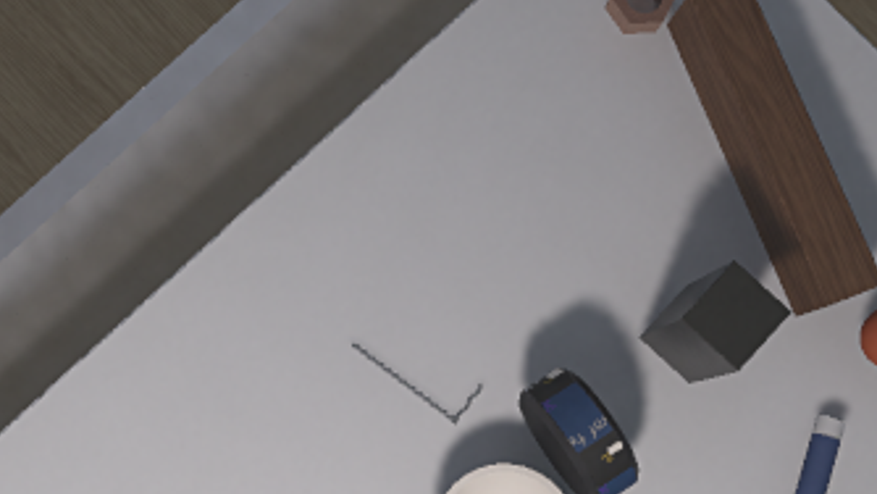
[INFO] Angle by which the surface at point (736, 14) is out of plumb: 90 degrees
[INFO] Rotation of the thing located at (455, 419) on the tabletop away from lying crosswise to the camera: 36 degrees
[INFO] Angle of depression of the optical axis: 79 degrees
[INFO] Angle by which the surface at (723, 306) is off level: 0 degrees
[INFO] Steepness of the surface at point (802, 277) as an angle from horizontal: 89 degrees
